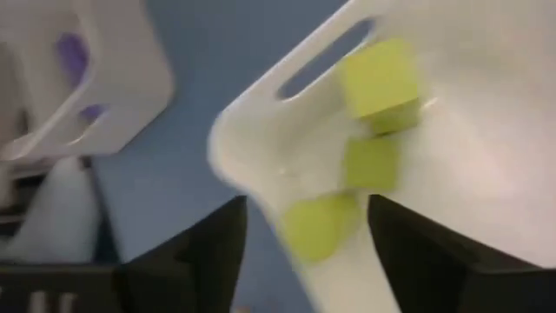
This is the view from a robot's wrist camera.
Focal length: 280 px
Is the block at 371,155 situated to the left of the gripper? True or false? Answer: false
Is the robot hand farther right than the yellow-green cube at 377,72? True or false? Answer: false
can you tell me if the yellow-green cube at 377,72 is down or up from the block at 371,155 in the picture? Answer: up
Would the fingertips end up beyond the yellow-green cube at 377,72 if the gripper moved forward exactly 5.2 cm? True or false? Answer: true
